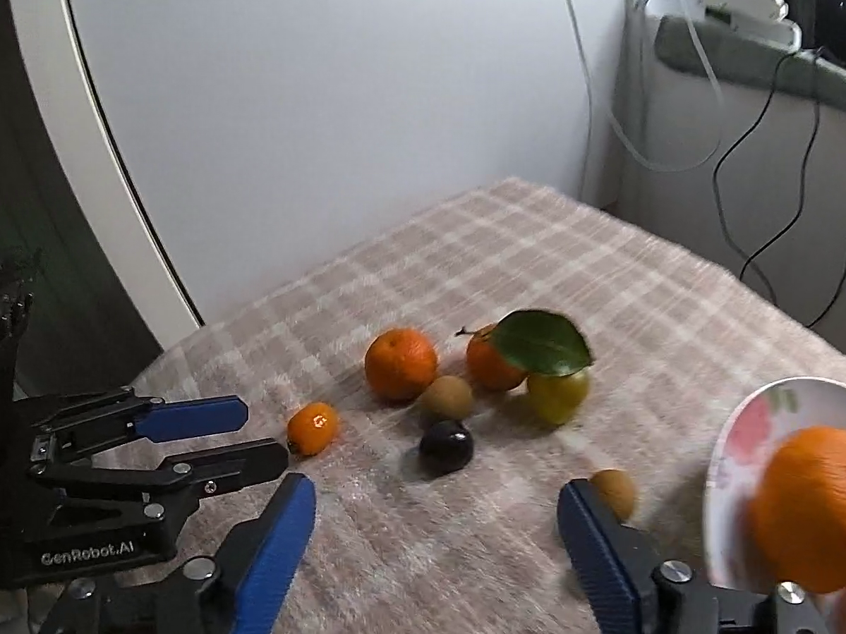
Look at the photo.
1. Compare the true physical dimensions of the small orange fruit at (400, 363) and the dark round fruit at (447, 443). Which is smaller?
1: the small orange fruit
2: the dark round fruit
2: the dark round fruit
2. With the flowered plate at (792, 405) as the goal, is the required motion of the dark round fruit at (447, 443) to the left or to the right in the image?
1: left
2: right
2: right
3. quick one: does the flowered plate at (792, 405) move right or left to get to the small orange fruit at (400, 363)?
1: right
2: left
2: left
